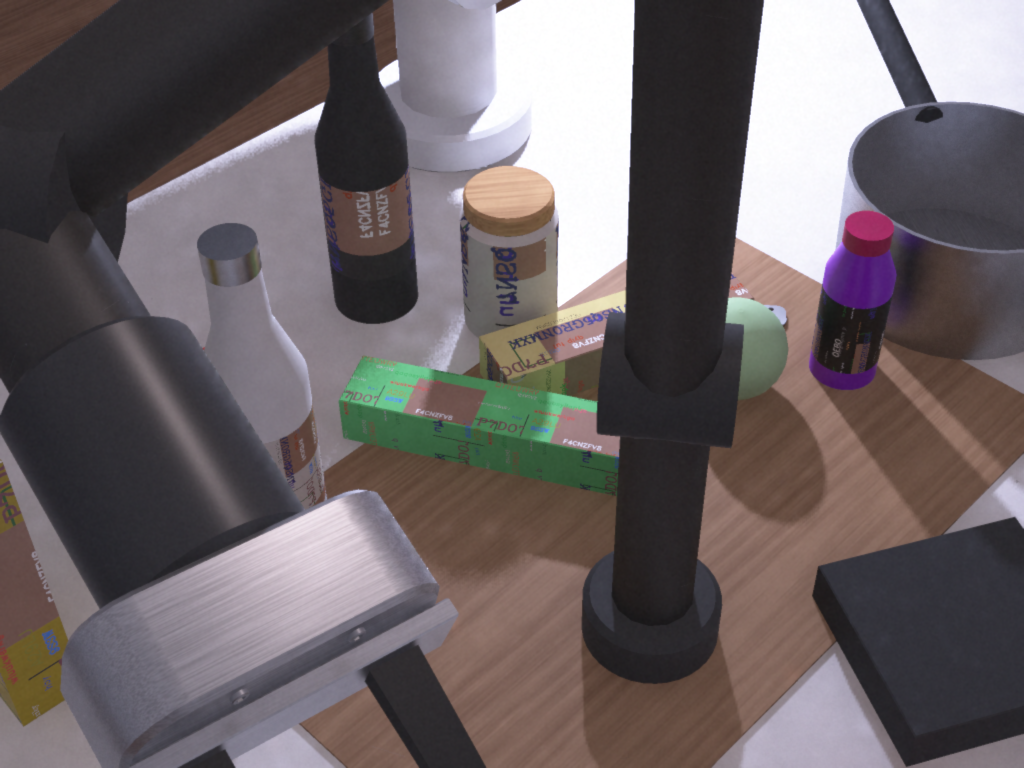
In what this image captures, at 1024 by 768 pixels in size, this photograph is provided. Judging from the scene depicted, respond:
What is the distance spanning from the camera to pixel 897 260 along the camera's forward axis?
0.986 m

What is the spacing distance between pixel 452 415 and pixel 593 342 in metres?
0.112

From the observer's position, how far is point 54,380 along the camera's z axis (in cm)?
39.9

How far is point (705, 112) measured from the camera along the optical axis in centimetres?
54.3

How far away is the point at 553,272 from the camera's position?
1.001 m

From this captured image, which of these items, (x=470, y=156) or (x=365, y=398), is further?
(x=470, y=156)

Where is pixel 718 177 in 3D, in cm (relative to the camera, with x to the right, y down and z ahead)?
(7.9, -7.9, 57.4)

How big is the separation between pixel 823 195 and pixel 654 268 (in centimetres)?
57.0

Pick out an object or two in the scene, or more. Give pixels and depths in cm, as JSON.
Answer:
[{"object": "bottle", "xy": [365, 186], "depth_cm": 97.2}, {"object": "jar", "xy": [508, 248], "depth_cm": 96.4}]

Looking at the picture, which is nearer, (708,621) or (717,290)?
(717,290)

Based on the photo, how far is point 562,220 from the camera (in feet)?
3.727

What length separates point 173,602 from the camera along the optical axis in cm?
36.9

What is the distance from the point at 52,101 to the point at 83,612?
1.686 feet

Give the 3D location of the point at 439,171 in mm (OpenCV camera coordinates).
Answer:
(-57, -166, 1176)

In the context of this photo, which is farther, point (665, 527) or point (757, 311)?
point (757, 311)

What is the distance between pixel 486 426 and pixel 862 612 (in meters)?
0.252

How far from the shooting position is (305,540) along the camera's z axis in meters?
0.387

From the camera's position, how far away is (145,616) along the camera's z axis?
0.365 m
